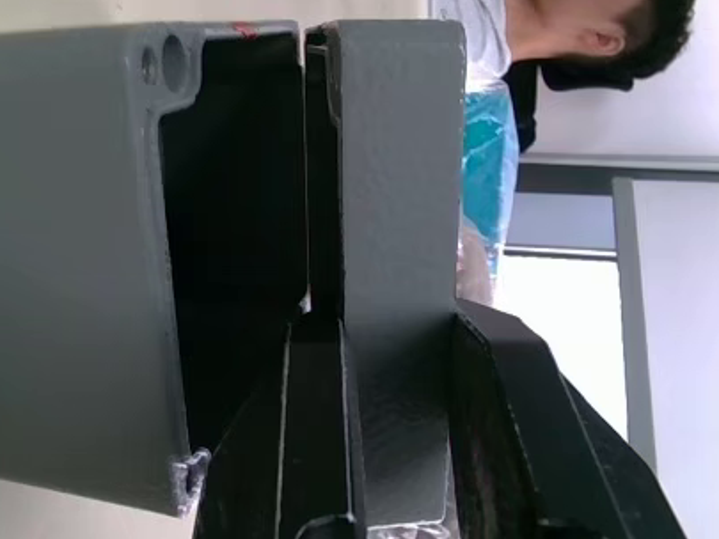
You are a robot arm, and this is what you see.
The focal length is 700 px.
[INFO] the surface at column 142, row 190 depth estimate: 82 millimetres.
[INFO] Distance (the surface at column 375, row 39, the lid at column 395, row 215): 21 millimetres.
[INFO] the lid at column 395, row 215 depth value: 86 millimetres.
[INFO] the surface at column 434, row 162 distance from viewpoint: 86 millimetres.
